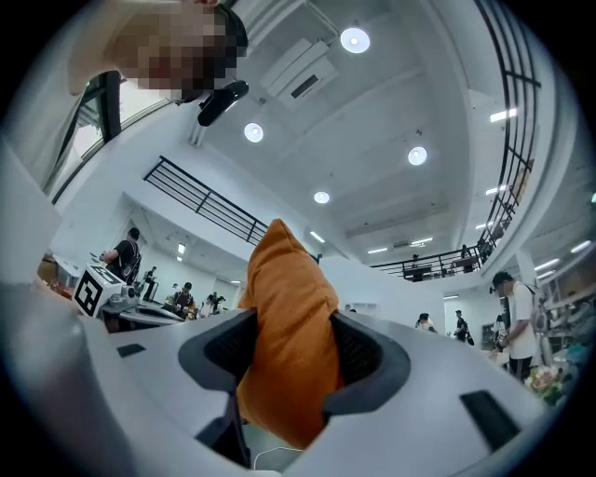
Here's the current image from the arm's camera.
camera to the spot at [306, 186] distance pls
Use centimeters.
approx. 562.7 cm
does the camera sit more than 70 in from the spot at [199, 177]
yes
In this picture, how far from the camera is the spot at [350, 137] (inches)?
approx. 141.4 in
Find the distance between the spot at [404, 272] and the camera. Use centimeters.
approx. 462.4 cm
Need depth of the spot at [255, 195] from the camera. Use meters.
approx. 4.719 m
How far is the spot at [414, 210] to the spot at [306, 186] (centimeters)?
approx. 491.5 cm
